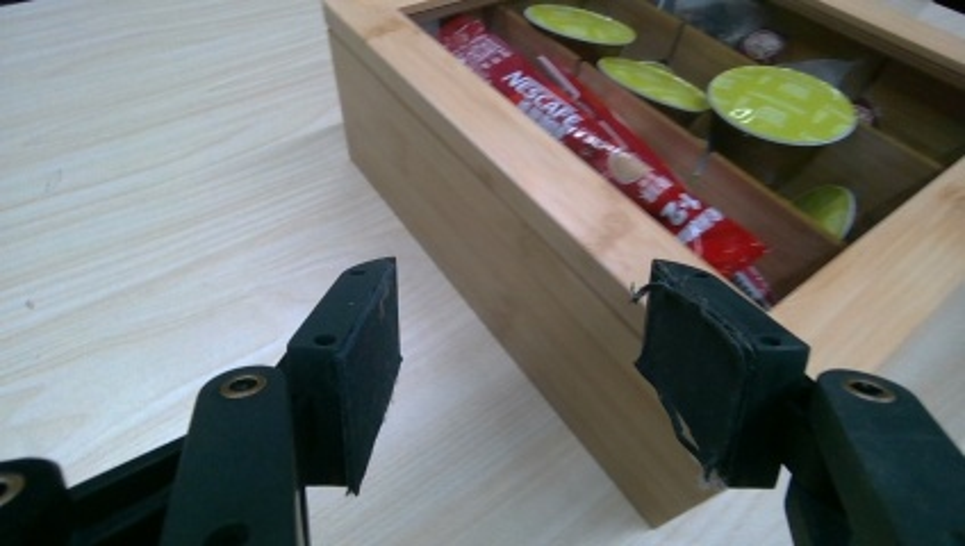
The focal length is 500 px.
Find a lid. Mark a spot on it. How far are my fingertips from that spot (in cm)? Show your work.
Where the fingertips would meet: at (524, 305), depth: about 11.4 cm
Lid: at (772, 101), depth: about 19.0 cm
Forward = object depth - fingertip depth = 19.0 - 11.4 = 7.6 cm
Right of the fingertips: about 10.3 cm
Down from the fingertips: about -7.4 cm
Straight-line distance = sqrt(forward^2 + right^2 + down^2) = sqrt(7.6^2 + 10.3^2 + (-7.4)^2) = 14.8 cm
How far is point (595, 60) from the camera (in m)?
0.221
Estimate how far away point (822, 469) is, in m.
0.064
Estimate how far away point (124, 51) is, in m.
0.327
